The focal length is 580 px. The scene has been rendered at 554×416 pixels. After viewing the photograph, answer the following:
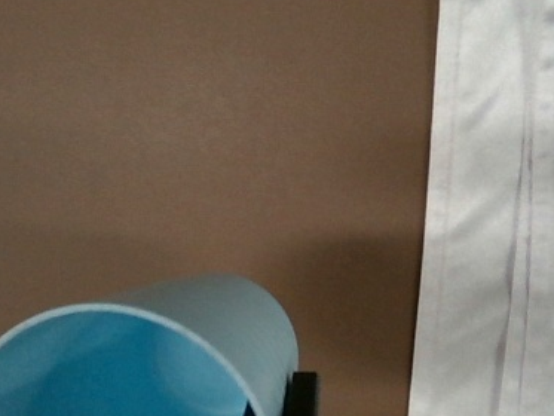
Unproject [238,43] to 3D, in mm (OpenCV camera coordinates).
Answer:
(-18, -80, 282)

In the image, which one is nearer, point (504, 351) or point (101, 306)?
point (101, 306)

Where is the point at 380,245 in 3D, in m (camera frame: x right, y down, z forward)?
(0.052, 0.019, 0.283)

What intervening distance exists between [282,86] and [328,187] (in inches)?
2.13

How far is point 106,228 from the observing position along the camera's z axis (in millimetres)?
304

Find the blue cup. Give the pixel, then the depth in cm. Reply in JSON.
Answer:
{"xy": [126, 413], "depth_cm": 19.0}

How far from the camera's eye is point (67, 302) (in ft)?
1.023

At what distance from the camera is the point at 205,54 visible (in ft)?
0.934

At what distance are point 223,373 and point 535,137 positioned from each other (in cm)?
17.8

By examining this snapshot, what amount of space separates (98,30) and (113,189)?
0.260 ft

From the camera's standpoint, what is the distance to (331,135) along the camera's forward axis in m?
0.280

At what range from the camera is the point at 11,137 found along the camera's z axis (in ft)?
1.001

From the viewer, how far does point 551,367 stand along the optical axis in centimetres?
27.5

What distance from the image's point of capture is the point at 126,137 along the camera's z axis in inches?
11.66

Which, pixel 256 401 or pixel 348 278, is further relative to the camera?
pixel 348 278

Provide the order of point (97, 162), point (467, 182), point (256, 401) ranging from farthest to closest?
point (97, 162) → point (467, 182) → point (256, 401)

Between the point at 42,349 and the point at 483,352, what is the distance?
20.9 cm

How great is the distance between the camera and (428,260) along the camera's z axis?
0.279 meters
